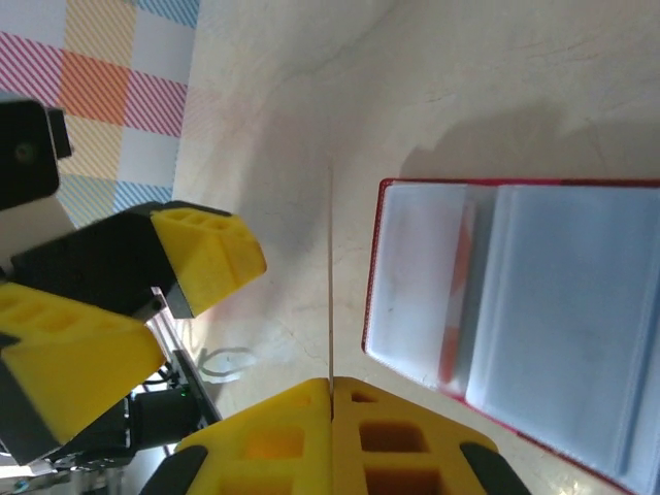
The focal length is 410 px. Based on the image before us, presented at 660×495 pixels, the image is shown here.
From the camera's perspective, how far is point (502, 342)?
0.546 ft

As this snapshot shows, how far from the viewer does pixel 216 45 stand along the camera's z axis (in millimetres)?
519

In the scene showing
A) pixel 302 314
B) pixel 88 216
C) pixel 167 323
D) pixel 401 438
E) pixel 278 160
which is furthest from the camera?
pixel 88 216

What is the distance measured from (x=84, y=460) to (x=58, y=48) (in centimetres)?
53.9

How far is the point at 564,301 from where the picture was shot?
148 millimetres

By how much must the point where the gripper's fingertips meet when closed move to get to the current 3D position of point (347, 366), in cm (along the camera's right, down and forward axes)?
(1.3, 4.1, 16.9)

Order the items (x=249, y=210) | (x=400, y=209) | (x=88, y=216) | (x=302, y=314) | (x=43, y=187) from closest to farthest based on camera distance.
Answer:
(x=43, y=187), (x=400, y=209), (x=302, y=314), (x=249, y=210), (x=88, y=216)

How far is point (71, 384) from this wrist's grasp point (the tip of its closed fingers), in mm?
79

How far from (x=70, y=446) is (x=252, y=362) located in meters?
0.192

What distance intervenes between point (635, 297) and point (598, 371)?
28 mm

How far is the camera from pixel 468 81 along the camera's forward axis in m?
0.201

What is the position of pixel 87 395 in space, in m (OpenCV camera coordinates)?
(-0.071, 0.044, 0.119)

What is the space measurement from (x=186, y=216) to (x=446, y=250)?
129mm

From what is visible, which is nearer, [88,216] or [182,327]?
[182,327]

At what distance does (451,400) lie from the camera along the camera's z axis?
0.197 metres

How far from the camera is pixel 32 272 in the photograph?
0.546ft

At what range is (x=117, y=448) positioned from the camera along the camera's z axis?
40.7cm

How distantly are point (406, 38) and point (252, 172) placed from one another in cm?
20.8

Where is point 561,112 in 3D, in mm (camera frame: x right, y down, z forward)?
(96, -55, 164)

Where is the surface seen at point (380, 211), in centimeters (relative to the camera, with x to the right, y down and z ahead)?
(3.3, -2.2, 24.5)

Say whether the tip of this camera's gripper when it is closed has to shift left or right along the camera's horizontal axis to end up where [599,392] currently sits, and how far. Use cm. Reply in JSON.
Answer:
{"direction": "right", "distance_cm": 9.3}

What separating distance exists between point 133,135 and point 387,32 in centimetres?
53.2

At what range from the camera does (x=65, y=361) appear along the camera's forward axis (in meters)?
0.115

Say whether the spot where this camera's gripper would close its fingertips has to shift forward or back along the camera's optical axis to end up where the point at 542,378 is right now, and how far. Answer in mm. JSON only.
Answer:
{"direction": "forward", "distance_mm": 60}

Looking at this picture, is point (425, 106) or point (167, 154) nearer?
point (425, 106)

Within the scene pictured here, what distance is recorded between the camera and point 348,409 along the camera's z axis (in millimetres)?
75

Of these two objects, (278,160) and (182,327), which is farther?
(182,327)
